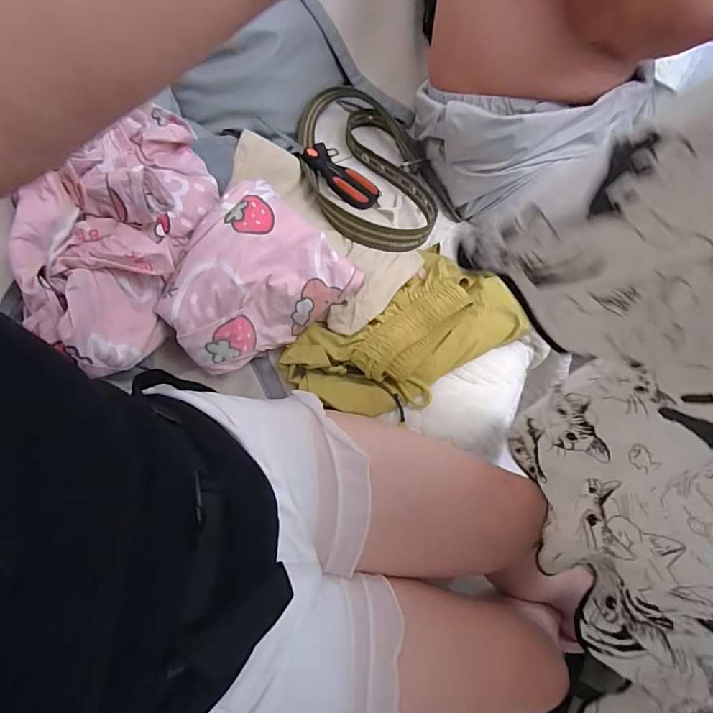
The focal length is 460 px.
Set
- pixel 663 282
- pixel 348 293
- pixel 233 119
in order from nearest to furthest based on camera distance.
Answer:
pixel 663 282, pixel 348 293, pixel 233 119

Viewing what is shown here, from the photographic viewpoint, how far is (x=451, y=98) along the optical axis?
65.6 cm

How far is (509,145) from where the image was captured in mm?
633

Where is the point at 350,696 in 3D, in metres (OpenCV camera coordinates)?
(-0.005, 0.305, 0.414)

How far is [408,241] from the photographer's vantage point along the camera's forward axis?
634 millimetres

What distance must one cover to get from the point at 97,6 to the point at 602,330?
335 mm

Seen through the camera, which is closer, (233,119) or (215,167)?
(215,167)

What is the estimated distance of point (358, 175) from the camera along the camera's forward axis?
738mm

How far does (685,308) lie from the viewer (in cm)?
27.4

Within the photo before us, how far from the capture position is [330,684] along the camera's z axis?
41.5 centimetres

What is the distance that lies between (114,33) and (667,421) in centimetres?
40.0

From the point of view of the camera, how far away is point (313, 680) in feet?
1.36

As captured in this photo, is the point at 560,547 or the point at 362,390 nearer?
the point at 560,547

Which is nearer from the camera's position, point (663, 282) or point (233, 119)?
point (663, 282)

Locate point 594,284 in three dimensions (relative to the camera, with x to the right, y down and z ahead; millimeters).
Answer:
(162, -49, 314)

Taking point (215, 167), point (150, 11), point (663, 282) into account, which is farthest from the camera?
point (215, 167)

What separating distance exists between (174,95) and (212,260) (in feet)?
1.08

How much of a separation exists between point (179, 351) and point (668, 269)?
53.1 cm

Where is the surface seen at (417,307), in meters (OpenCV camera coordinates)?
(0.080, -0.063, 0.599)

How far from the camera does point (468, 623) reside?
0.50 metres

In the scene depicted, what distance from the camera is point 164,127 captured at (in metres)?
0.60

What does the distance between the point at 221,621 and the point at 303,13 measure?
0.78 meters

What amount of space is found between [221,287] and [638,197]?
1.425 ft
